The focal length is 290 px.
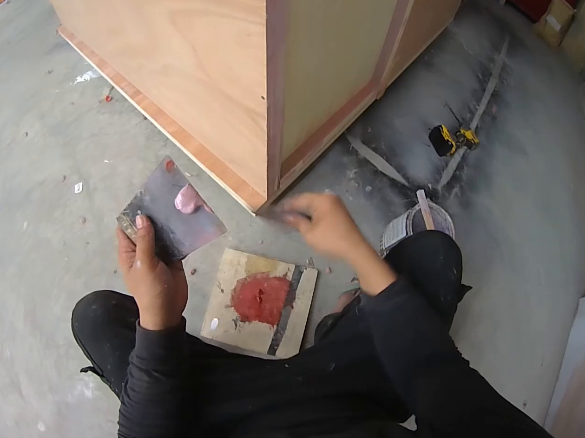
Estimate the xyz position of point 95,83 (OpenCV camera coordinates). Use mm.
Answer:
(-936, -646, 1028)

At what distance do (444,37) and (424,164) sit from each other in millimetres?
1074

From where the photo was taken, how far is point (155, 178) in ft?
0.99

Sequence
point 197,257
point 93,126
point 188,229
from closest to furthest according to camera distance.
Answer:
point 188,229 → point 197,257 → point 93,126

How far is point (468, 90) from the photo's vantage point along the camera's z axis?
1.19 metres

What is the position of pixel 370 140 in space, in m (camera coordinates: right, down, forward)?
(0.299, -0.292, 1.036)

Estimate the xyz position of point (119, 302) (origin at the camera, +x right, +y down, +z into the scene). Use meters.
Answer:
(-0.266, 0.138, 0.377)

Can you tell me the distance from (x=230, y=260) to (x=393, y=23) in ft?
2.89

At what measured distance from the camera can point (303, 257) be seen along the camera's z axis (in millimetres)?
865

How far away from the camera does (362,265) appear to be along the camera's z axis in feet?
1.23

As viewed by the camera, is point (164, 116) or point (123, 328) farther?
point (164, 116)

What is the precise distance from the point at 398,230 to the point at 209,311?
57.6 centimetres

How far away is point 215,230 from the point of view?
329 mm

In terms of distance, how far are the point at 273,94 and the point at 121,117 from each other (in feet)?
2.92

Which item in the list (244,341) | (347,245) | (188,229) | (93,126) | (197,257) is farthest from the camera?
(93,126)

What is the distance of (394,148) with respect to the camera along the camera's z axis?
1036mm

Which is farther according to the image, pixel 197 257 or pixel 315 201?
pixel 197 257

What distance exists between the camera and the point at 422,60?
1.23 meters

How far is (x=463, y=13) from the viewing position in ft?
5.74

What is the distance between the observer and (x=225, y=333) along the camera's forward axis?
75.2cm

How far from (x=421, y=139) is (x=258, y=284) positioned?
0.85 metres

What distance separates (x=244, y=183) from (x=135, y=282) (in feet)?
1.89

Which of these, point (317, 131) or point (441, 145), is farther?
point (441, 145)
